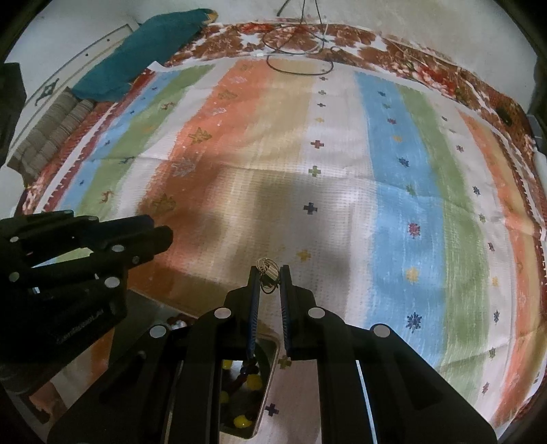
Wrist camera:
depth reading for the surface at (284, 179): 11 inches
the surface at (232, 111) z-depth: 13 inches
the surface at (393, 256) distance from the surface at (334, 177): 5 inches
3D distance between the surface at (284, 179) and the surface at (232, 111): 7 inches
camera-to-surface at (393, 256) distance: 8 inches
